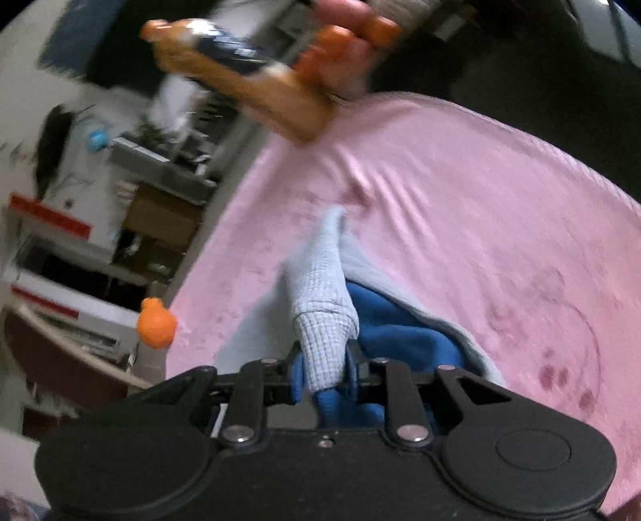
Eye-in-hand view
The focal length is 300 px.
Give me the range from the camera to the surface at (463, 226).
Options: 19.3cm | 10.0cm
19.3cm
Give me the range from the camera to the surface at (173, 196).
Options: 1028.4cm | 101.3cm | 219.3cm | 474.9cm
219.3cm
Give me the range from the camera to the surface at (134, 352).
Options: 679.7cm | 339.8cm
339.8cm
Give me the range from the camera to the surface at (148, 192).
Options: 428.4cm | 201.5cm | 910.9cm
201.5cm
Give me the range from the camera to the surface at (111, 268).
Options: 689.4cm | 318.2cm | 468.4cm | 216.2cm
318.2cm
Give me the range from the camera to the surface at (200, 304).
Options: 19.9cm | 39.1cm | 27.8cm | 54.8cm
54.8cm
